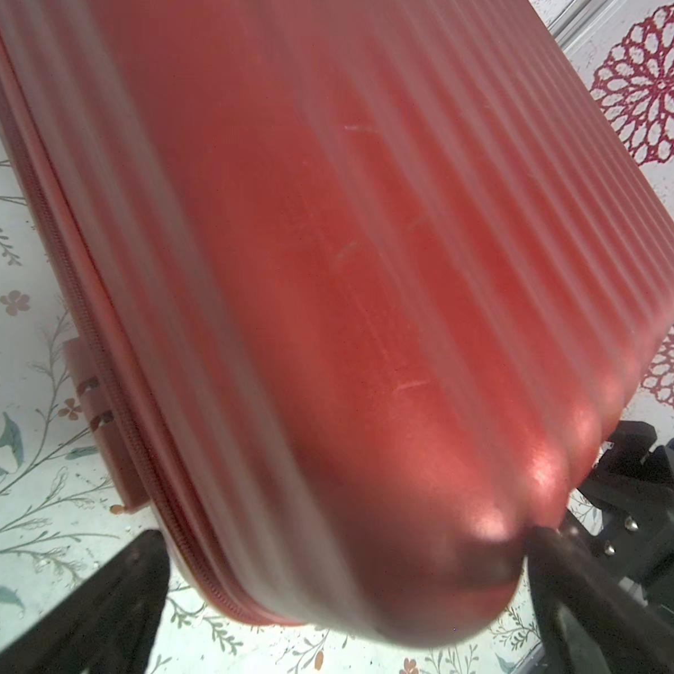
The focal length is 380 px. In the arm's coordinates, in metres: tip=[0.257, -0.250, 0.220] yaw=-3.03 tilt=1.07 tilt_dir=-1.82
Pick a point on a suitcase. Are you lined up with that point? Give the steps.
Suitcase: pixel (373, 258)
Where the gripper would land, going straight down: (357, 547)
Gap right in the image: about -0.016 m, after correcting for the viewing angle (in raw pixels, the point is right of the landing spot)
Gap up in the image: about 0.057 m
Image right, in the arm's axes = (cos(yaw), sin(yaw)) = (cos(-3.03), sin(-3.03)) = (-0.994, -0.111)
Image up, in the arm's axes = (-sin(yaw), cos(yaw)) = (0.111, -0.994)
Move = gap right * image right + gap up * image up = -0.016 * (-0.994, -0.111) + 0.057 * (0.111, -0.994) = (0.022, -0.055) m
Goal = tip + move = (0.257, -0.250) + (0.022, -0.055) = (0.279, -0.305) m
Length of the move = sqrt(0.022^2 + (-0.055)^2) = 0.059 m
Lined up (within 0.02 m)? 0.059 >= 0.02, so no
